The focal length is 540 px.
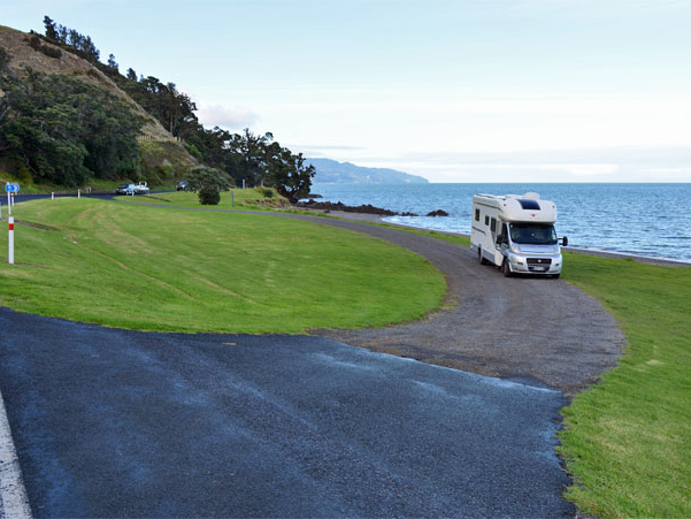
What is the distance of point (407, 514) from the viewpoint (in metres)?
4.57

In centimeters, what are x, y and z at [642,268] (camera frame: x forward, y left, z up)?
(3158, -1756, -55)

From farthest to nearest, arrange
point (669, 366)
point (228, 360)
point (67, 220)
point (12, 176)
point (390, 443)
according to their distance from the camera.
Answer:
point (12, 176)
point (67, 220)
point (669, 366)
point (228, 360)
point (390, 443)

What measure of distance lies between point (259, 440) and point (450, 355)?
20.6ft

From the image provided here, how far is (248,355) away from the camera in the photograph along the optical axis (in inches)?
376

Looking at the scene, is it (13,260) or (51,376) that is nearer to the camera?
(51,376)

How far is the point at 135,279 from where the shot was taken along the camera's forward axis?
728 inches

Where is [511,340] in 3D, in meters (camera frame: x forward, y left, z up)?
(13.35, -4.13, -2.01)

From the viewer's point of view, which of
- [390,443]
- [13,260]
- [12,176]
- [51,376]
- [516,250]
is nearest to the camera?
[390,443]

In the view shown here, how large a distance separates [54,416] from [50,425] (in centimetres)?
24

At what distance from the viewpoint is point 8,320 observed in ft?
33.3

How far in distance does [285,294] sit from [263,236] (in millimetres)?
19098

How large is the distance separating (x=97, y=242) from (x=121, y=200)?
3543 centimetres

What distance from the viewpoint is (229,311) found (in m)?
15.1

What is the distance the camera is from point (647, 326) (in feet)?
53.7

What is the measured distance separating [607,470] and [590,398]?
2.85m

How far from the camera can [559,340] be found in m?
13.7

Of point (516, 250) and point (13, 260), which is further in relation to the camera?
point (516, 250)

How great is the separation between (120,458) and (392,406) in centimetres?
349

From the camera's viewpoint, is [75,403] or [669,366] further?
[669,366]

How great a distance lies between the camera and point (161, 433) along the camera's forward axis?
5833mm

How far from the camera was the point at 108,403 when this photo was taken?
21.6 feet

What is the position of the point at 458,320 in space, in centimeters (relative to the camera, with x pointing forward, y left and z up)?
(1634, -343, -186)
